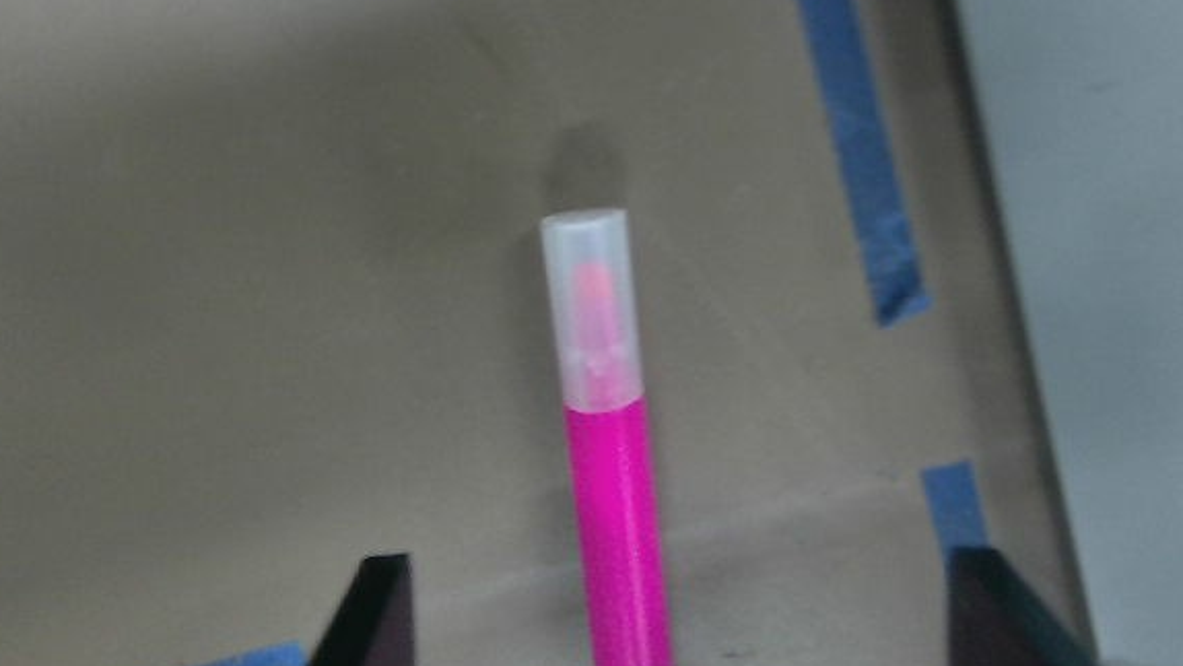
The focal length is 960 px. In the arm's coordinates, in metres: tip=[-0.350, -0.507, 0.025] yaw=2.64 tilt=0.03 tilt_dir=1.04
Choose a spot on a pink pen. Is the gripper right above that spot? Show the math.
Pink pen: pixel (617, 518)
Going straight down, the gripper lands at: (665, 505)
Offset right in the image: about -0.010 m
Offset up in the image: about 0.001 m
Image right, in the arm's axes = (cos(yaw), sin(yaw)) = (cos(2.64), sin(2.64)) = (-0.877, 0.481)
Image up, in the arm's axes = (-sin(yaw), cos(yaw)) = (-0.481, -0.877)
Move = offset right * image right + offset up * image up = -0.010 * (-0.877, 0.481) + 0.001 * (-0.481, -0.877) = (0.008, -0.006) m
Target = tip + move = (-0.350, -0.507) + (0.008, -0.006) = (-0.342, -0.513) m
Length of the move = sqrt(0.008^2 + (-0.006)^2) = 0.010 m
Lined up (within 0.02 m)? 0.010 < 0.02, so yes
